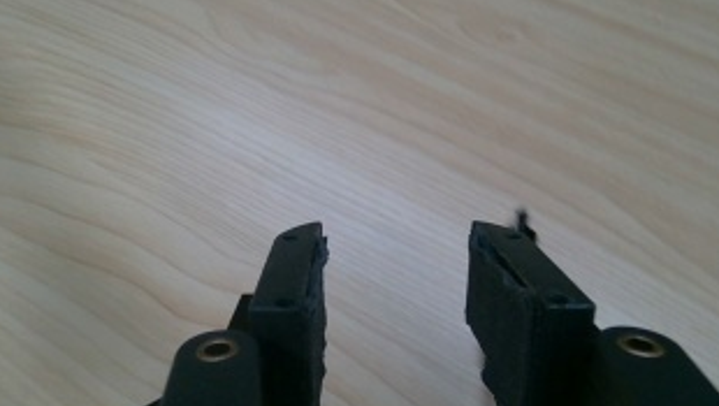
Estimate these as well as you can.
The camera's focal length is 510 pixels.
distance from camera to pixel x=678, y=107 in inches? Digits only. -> 8.9
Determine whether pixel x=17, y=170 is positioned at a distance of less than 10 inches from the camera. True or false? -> true
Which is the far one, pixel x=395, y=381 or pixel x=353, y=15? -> pixel x=353, y=15
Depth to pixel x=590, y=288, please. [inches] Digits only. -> 7.1
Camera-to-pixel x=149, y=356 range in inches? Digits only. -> 6.6
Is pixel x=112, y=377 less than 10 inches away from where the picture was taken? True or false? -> true
